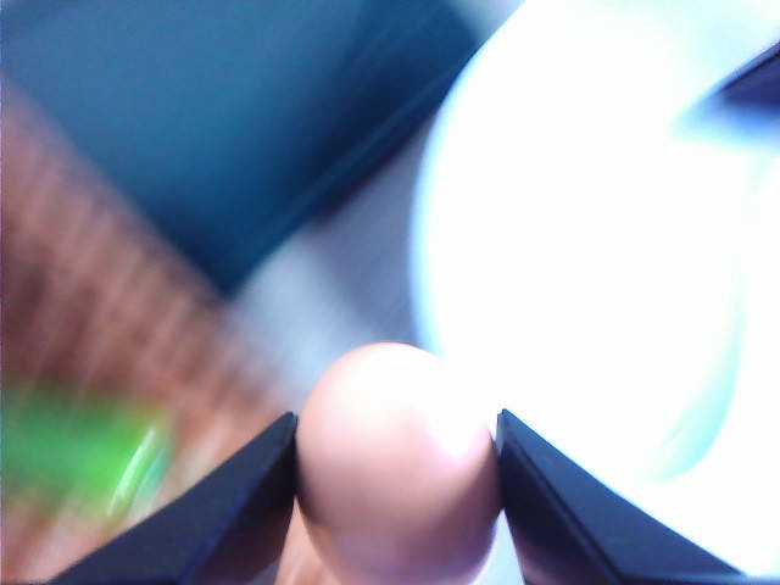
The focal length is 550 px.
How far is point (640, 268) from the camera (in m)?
0.25
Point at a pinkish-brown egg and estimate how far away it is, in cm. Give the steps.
Pixel: (399, 496)
Opposite edges: (298, 466), (494, 461)
Size in the image = √((494 − 298)² + (466 − 461)²) = 196 px
Real size ≈ 3.8 cm
Distance from the camera = focal length × real size / size in the image = 550 × 3.8 / 196 = 10.7 cm
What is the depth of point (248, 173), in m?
0.27
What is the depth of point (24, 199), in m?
0.20
